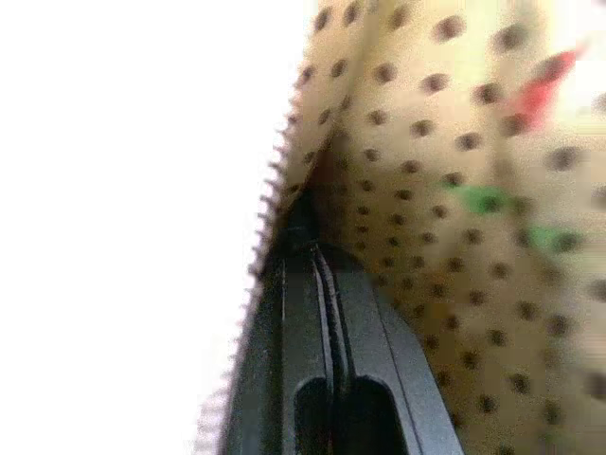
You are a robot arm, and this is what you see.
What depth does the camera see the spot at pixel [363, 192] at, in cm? Roughly 8.3 cm.
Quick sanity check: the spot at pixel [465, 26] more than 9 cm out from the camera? no
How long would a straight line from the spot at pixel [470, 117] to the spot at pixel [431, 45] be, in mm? ~14 mm
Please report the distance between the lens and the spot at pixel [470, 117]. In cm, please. 6.7 cm.
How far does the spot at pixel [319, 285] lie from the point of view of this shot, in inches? I'd say 2.8 in.
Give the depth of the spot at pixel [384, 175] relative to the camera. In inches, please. It's 3.1 in away.
